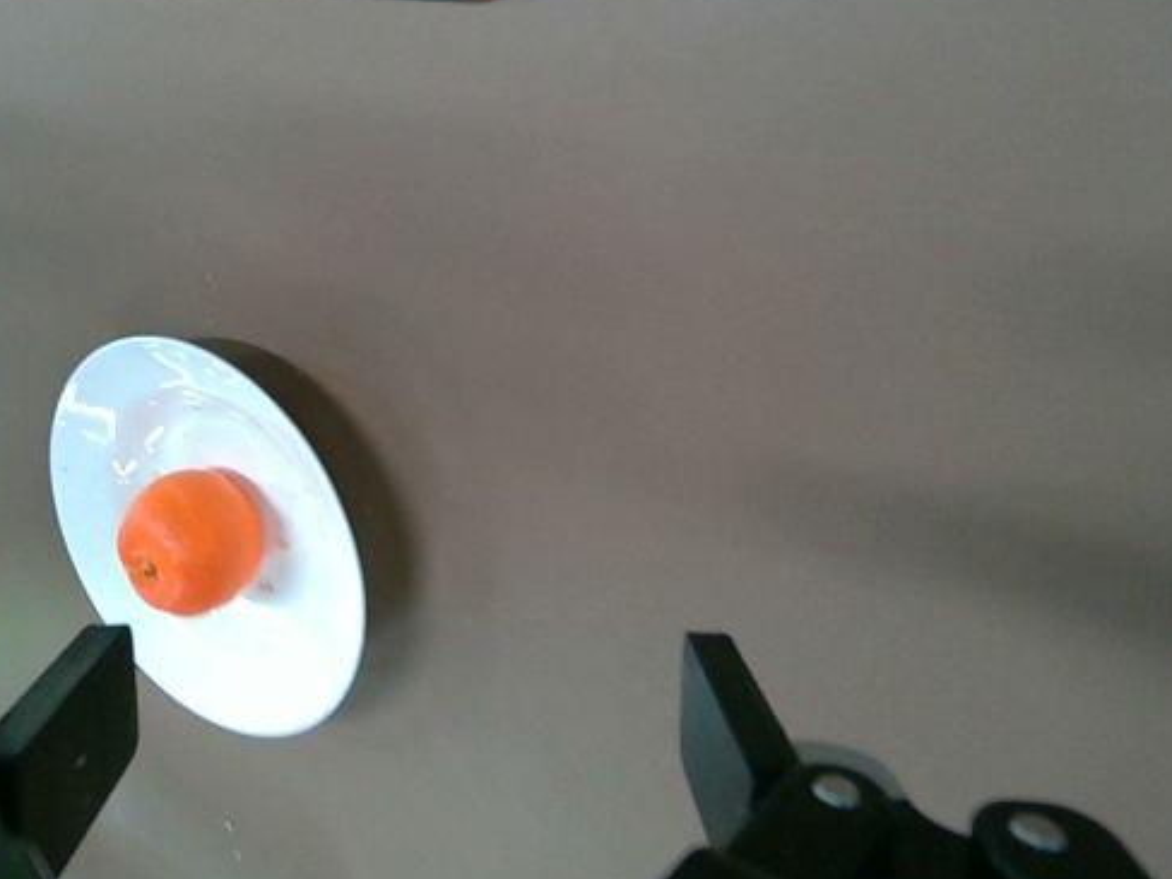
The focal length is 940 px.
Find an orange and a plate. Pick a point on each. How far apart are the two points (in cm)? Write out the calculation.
Orange: pixel (191, 533), depth ≈ 45.7 cm
Plate: pixel (265, 665), depth ≈ 50.7 cm
Offset in the image plane ≈ 8.8 cm
Depth offset = 50.7 - 45.7 = 5.0 cm
Distance = sqrt(offset in the image plane^2 + depth offset^2) = sqrt(8.8^2 + 5.0^2) = 10.1 cm
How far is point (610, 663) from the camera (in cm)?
41.1
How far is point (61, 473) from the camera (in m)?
0.531
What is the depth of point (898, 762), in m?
0.354
